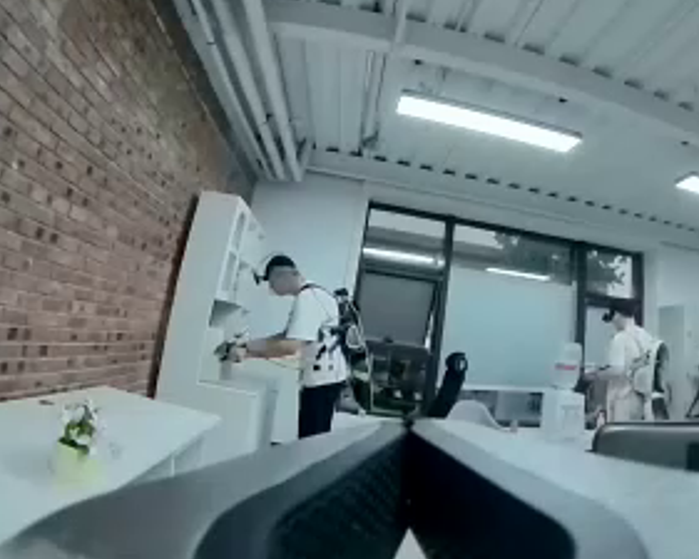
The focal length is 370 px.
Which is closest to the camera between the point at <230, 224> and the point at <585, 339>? point at <230, 224>
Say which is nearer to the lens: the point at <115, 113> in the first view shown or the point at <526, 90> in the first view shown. point at <115, 113> in the first view shown
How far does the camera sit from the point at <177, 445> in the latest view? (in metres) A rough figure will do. 1.2
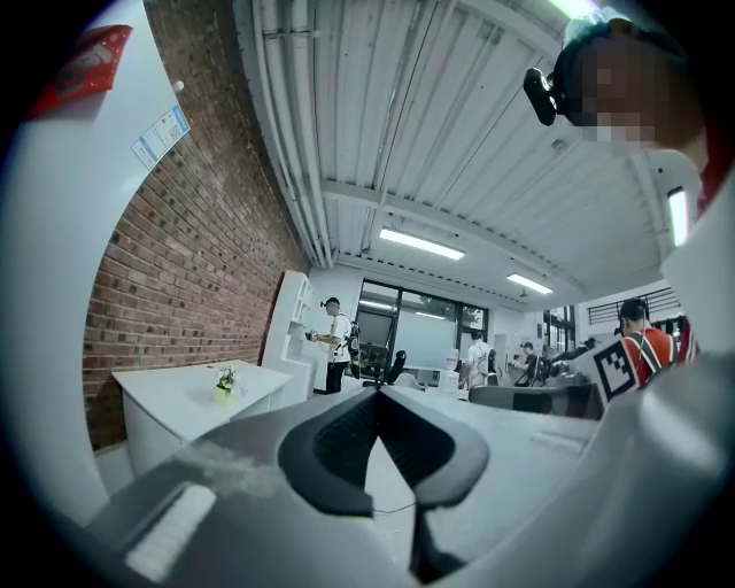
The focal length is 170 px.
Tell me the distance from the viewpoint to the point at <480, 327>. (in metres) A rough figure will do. 4.1
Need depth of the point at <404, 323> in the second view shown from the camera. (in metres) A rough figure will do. 3.9
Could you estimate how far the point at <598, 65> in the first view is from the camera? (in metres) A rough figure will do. 1.7
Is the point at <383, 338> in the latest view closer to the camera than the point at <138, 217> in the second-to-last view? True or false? False.
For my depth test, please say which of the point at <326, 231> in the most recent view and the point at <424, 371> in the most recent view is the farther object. point at <424, 371> in the most recent view
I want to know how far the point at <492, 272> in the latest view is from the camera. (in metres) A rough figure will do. 3.2
